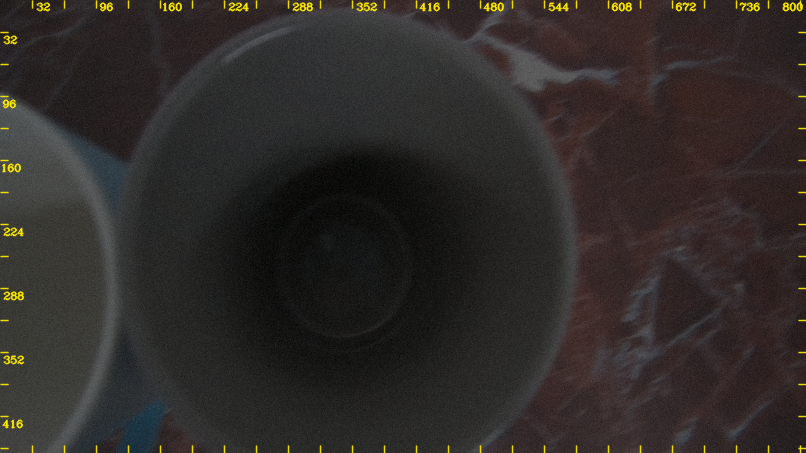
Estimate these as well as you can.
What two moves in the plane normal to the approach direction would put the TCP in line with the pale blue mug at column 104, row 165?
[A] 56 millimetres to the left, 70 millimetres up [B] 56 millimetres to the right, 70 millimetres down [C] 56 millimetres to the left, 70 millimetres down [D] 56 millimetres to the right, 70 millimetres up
[A]
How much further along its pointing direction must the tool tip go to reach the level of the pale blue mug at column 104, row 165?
11 millimetres.
